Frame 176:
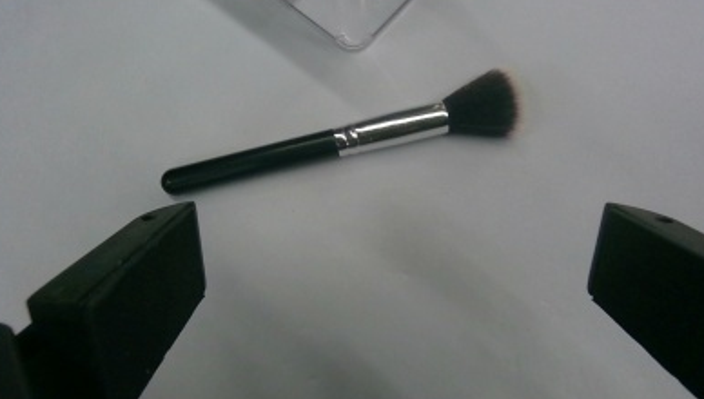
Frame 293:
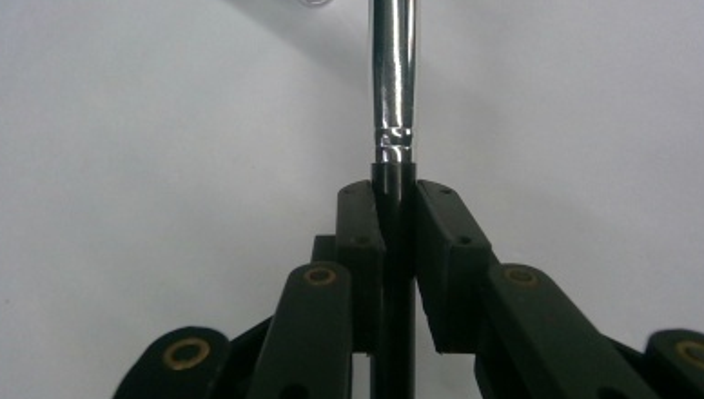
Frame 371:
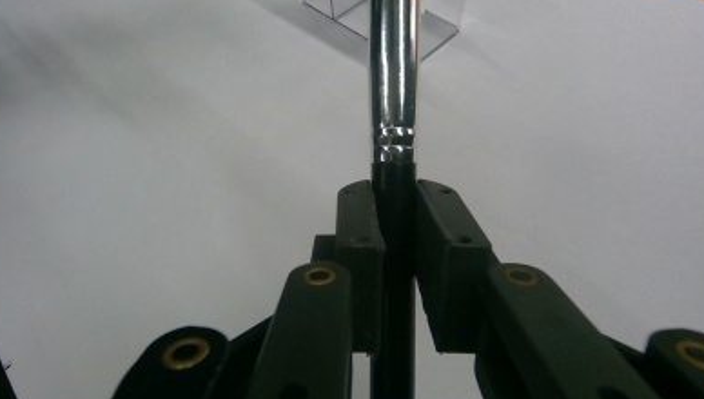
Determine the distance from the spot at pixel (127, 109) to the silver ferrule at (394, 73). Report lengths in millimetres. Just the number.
257

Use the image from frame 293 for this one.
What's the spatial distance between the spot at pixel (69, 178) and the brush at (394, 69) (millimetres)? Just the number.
152

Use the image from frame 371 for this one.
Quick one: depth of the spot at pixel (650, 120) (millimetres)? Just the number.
245

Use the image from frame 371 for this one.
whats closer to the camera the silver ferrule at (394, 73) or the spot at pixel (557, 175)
silver ferrule at (394, 73)

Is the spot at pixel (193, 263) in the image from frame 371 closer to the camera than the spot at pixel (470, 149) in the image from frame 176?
no

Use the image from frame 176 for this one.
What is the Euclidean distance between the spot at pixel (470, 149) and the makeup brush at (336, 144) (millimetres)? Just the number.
56

